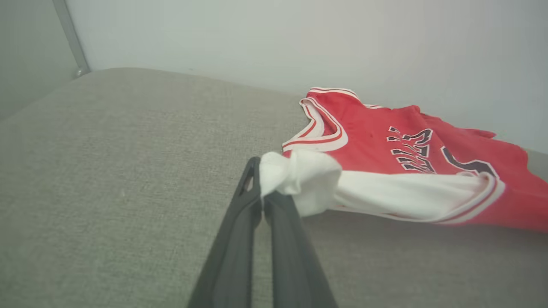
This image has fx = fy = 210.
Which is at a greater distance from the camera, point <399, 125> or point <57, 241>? point <399, 125>
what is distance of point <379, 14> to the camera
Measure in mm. 424
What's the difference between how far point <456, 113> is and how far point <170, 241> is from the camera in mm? 400
